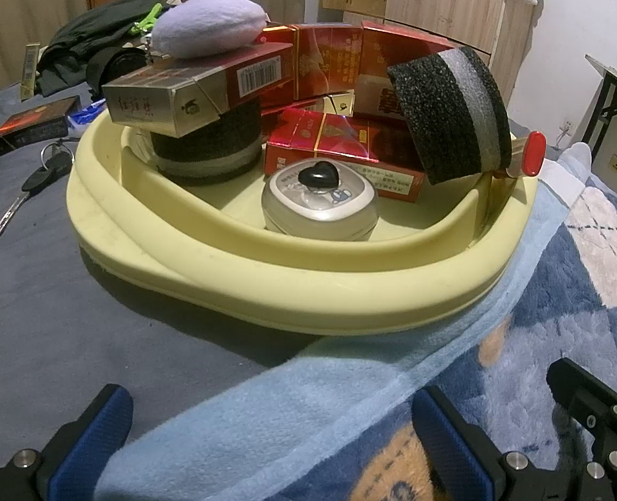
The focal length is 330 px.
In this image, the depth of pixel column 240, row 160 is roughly 7 inches.
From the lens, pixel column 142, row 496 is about 3 inches away.
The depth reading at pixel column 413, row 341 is 5 inches.
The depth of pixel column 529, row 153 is 5 inches.
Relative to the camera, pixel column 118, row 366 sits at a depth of 4 inches.
